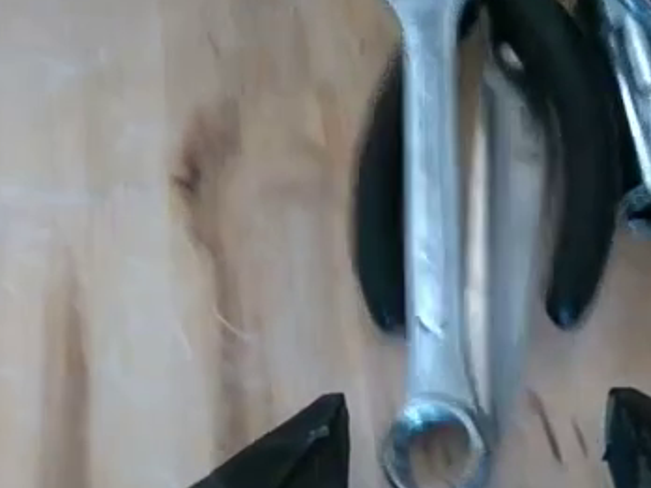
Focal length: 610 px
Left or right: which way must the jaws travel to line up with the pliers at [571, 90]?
Going by the photo, right.

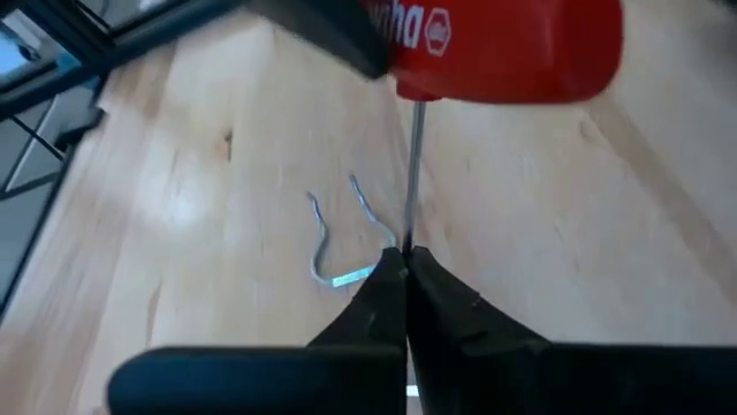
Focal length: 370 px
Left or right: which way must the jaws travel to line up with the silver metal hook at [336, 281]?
Going by the photo, left.

